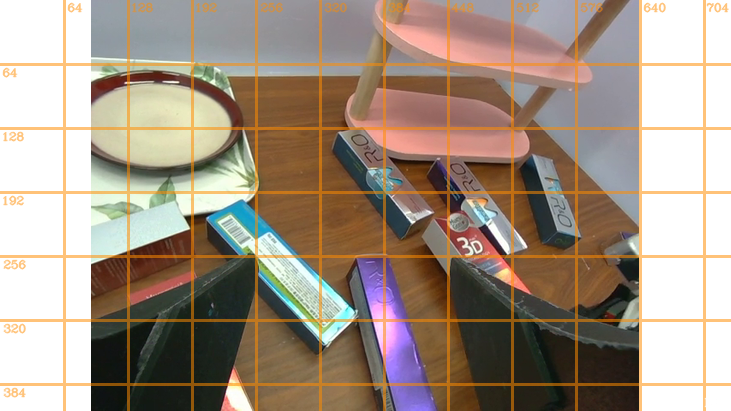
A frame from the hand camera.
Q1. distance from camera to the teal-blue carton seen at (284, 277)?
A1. 13.6 in

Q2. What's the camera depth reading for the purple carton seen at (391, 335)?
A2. 13.2 in

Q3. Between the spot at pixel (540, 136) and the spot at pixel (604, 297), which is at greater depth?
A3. the spot at pixel (540, 136)

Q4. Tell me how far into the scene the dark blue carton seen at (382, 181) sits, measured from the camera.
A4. 18.7 in

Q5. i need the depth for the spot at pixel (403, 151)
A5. 21.6 in

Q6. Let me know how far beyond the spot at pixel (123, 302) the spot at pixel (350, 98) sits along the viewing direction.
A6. 10.2 in

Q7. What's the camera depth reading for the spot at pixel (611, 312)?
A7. 10.8 in

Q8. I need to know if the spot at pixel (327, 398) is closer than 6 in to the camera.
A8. no

